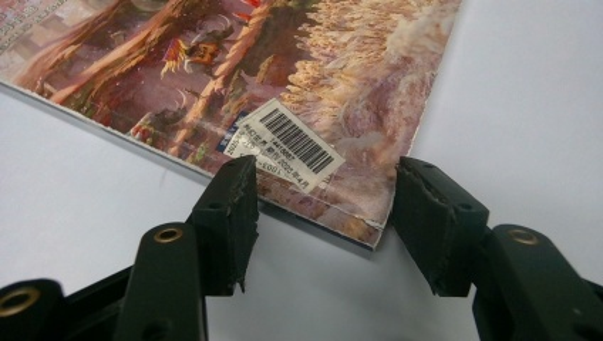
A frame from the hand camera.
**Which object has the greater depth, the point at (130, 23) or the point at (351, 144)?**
the point at (130, 23)

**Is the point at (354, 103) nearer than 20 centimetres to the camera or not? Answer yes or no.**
yes

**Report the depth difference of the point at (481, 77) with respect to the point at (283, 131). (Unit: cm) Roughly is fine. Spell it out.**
three centimetres

